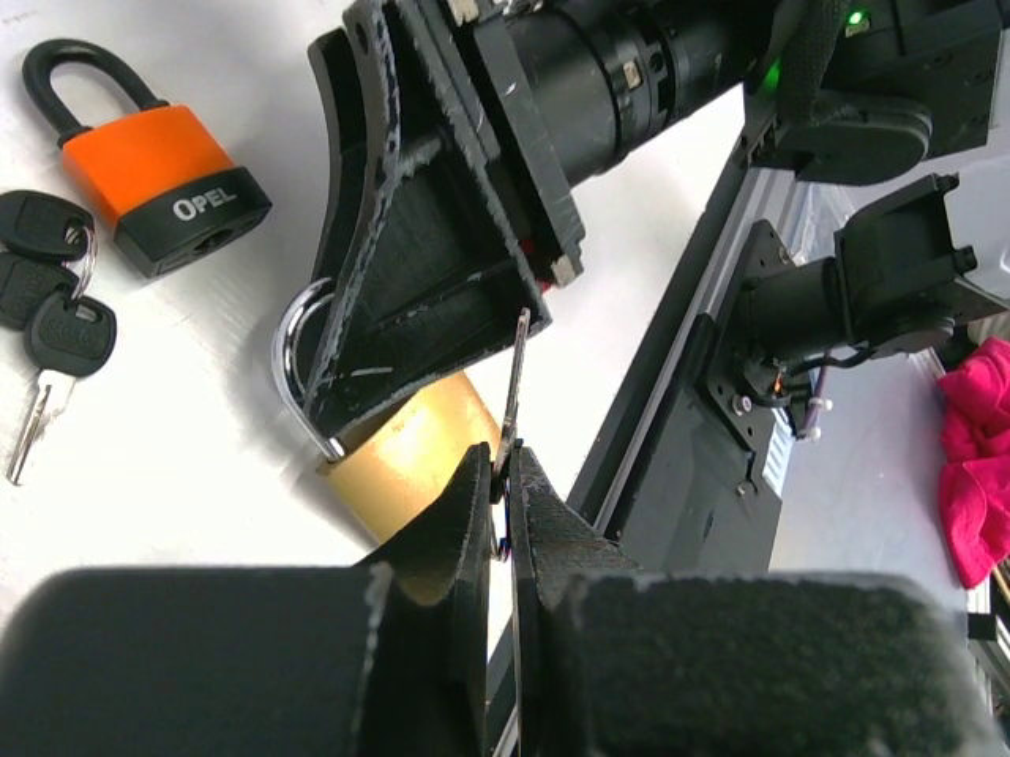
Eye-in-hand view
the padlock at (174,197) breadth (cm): 4.1
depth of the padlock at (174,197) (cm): 18.4
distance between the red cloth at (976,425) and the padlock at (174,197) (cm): 83.2
